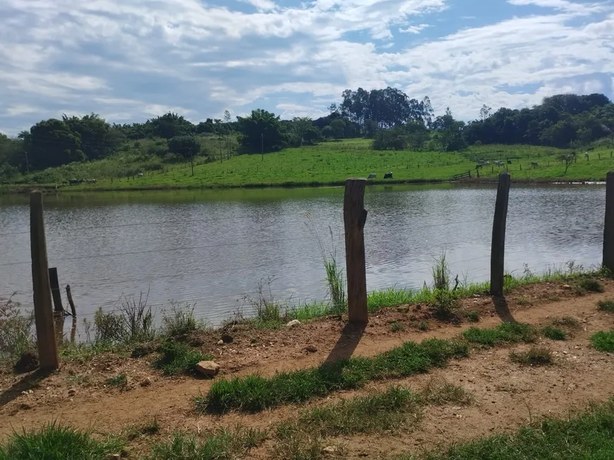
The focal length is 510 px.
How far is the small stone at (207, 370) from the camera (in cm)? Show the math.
Edge pixels: (195, 368), (219, 368)
Real size ~ 26.5 cm
Size in pixels = 219 - 195 = 24 px
Distance = focal length * real size / size in pixels = 510 * 26.5 / 24 = 563.1 cm
